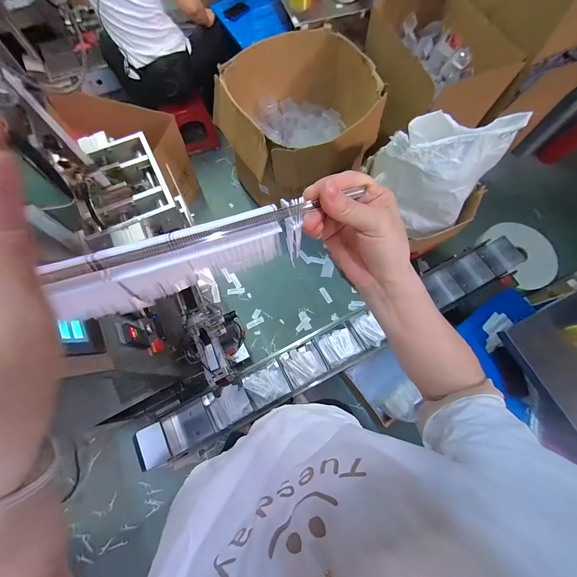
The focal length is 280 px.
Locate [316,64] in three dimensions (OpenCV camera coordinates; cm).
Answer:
(14.2, -113.0, 139.6)

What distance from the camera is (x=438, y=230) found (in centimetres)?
103.4

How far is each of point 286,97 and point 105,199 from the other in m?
1.287

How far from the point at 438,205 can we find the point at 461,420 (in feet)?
2.634

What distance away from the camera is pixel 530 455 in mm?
223

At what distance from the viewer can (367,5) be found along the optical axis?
1.334m

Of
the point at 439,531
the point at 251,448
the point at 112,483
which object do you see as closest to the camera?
the point at 439,531

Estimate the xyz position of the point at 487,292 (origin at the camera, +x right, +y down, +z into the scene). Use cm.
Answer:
(78.4, 1.5, 109.4)

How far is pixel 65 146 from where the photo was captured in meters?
0.568

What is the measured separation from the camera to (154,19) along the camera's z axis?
125.2 cm

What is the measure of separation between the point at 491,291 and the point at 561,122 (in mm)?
1256

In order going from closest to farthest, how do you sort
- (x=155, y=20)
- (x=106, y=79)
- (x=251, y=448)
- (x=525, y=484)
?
(x=525, y=484), (x=251, y=448), (x=155, y=20), (x=106, y=79)

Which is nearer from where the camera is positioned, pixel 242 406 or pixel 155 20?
pixel 242 406

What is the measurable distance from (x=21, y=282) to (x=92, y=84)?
7.126 ft

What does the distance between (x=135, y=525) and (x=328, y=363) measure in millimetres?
993

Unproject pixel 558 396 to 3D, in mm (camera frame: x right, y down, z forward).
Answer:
(763, 306, 784)

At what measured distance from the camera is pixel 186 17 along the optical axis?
4.276 ft

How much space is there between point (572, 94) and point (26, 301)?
220.0 cm

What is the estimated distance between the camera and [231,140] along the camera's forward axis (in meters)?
1.334

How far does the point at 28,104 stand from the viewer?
18.76 inches

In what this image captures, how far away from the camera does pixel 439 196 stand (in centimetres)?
85.3

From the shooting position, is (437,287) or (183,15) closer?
(437,287)

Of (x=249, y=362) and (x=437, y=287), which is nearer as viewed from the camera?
(x=437, y=287)
